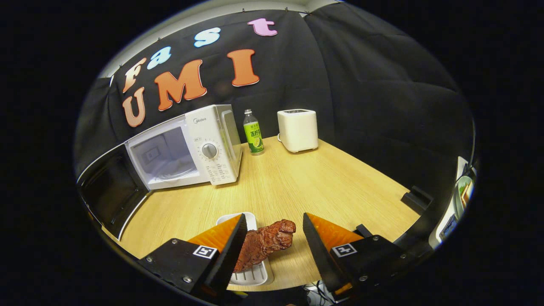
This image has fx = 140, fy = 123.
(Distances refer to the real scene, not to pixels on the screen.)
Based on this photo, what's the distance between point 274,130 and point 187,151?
488 millimetres
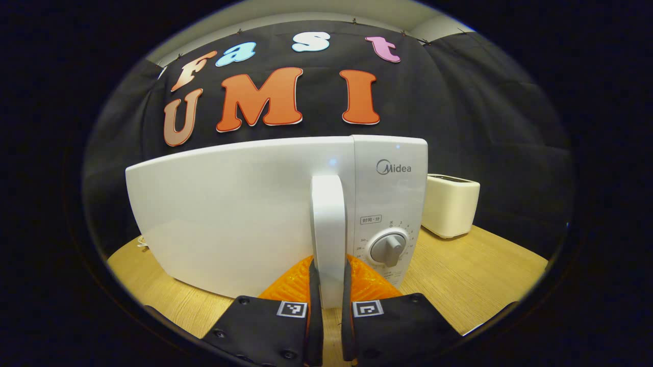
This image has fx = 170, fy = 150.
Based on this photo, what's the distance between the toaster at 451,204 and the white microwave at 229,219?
404 millimetres
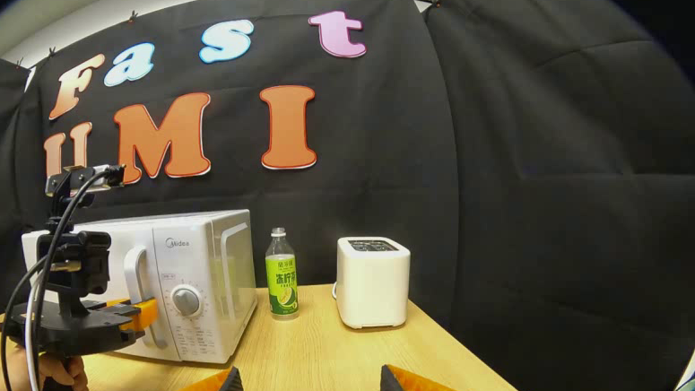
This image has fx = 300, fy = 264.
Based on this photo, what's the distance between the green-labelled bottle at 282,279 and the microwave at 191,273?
239 millimetres
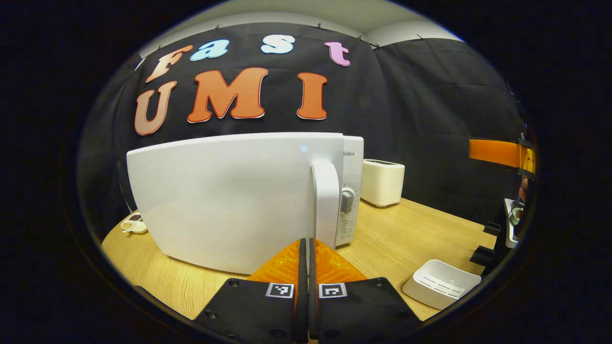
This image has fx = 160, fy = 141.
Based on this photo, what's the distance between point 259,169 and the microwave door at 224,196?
51 millimetres
